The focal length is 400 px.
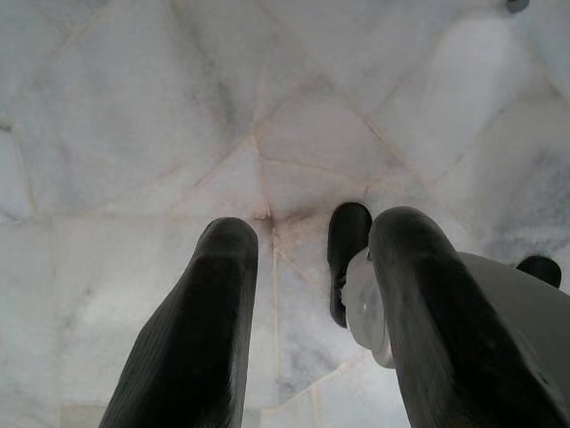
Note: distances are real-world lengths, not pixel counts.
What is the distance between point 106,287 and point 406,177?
1.737ft

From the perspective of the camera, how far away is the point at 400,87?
2.013 ft

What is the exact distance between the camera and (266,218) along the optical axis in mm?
638

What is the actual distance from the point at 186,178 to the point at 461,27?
493mm

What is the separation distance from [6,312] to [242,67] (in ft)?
1.906

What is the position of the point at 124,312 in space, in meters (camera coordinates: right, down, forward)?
(-0.273, 0.166, 0.666)

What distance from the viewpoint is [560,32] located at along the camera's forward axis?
602 mm

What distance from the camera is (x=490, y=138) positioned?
61.4 centimetres

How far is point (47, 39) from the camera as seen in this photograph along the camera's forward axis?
631 mm

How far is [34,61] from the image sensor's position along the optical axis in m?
0.638

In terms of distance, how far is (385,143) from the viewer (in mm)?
620

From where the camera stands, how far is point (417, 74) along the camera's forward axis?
611mm

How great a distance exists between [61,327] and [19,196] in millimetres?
234

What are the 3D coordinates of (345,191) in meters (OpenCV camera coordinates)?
(0.096, -0.037, 0.628)

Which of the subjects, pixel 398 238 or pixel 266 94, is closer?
pixel 398 238

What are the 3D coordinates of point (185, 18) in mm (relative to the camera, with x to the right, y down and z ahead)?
(-156, -309, 618)

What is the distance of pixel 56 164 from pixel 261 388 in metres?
0.507

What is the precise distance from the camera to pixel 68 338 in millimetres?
676

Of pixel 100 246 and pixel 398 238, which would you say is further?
pixel 100 246

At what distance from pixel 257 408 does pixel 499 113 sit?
622 mm
